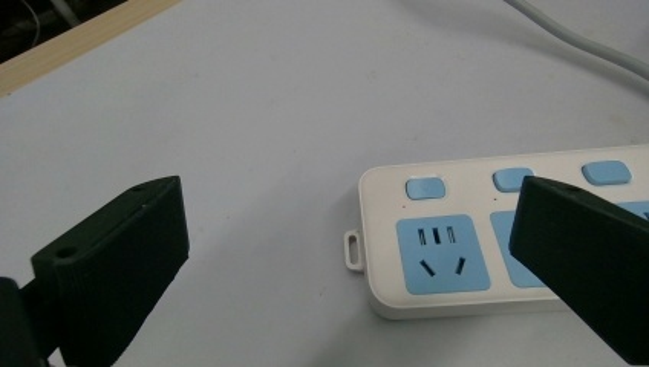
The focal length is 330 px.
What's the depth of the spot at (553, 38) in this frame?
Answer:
~25.0 centimetres
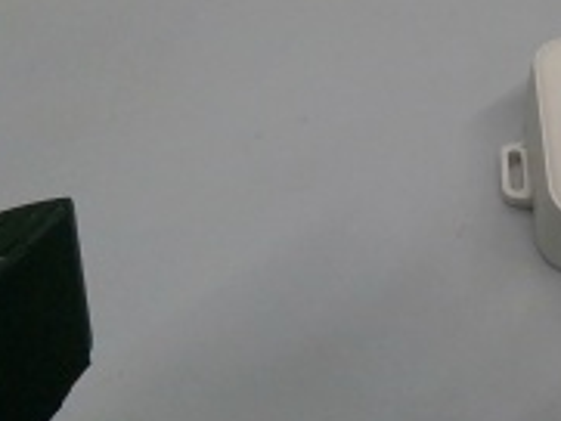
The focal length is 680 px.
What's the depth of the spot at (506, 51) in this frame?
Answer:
~24.1 centimetres
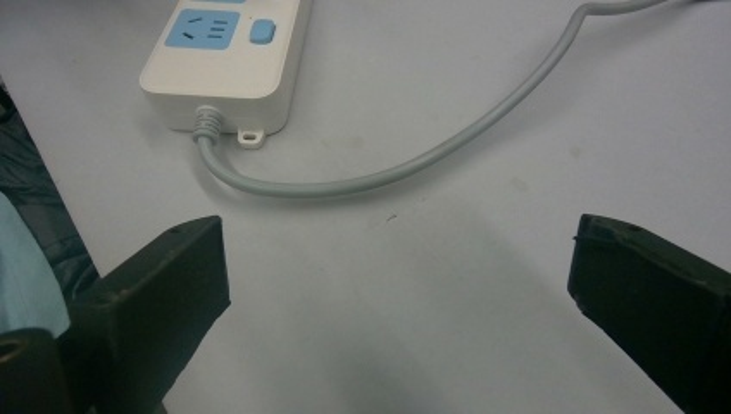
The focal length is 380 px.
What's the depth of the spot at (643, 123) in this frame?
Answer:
~21.5 centimetres
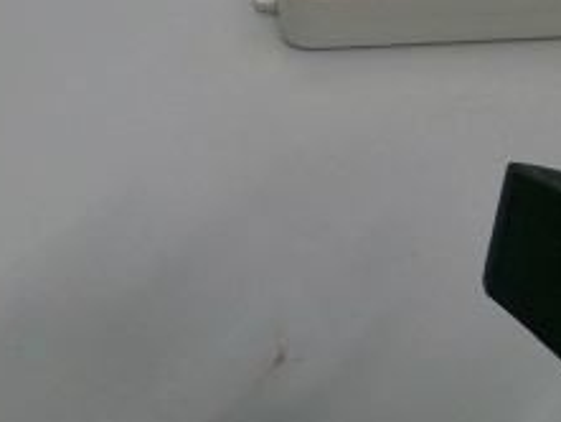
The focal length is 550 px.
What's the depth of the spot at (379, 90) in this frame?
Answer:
~21.3 centimetres
